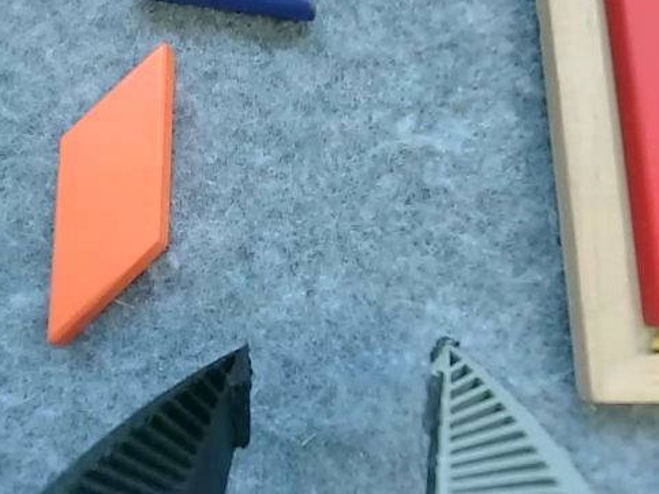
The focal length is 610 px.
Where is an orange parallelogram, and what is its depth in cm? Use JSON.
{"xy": [115, 154], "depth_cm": 14.2}
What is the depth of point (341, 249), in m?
0.140
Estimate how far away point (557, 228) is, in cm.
13.5
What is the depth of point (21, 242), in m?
0.150
